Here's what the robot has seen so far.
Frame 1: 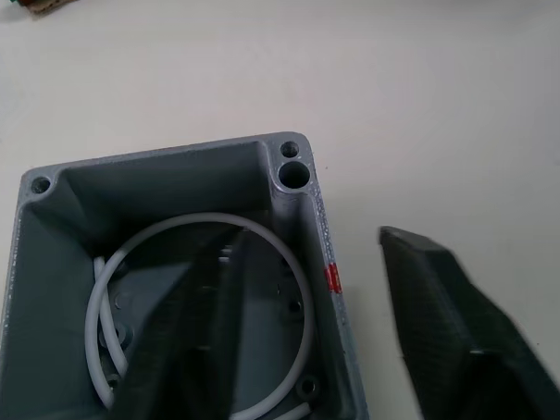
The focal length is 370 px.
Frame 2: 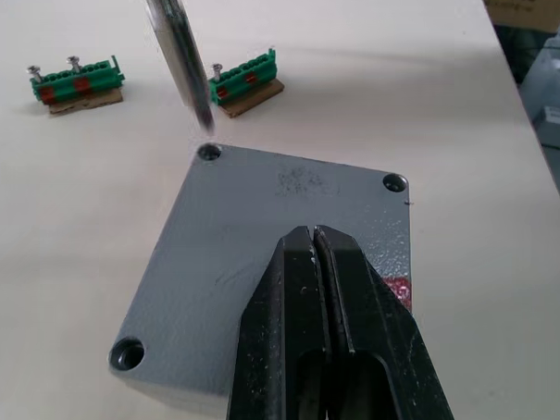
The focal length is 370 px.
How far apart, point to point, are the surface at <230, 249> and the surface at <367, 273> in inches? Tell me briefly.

They're about 1.6 inches apart.

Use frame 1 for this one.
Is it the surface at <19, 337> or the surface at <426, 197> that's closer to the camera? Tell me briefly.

The surface at <19, 337> is the nearer one.

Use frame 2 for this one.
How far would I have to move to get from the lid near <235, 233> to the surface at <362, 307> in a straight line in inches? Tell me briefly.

About 1.9 inches.

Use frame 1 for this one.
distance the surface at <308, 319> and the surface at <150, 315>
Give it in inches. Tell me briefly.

Looks like 2.0 inches.

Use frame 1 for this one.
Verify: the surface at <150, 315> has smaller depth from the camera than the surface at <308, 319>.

yes

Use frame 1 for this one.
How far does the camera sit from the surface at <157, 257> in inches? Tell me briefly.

Roughly 4.6 inches.

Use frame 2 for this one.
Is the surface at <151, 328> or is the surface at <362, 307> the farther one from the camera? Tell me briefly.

The surface at <151, 328> is the more distant one.

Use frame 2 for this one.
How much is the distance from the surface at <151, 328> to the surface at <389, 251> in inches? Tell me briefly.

They're about 2.6 inches apart.

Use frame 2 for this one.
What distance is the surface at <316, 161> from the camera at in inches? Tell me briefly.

Looks like 4.8 inches.

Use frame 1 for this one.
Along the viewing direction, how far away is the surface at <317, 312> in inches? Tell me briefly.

3.9 inches from the camera.

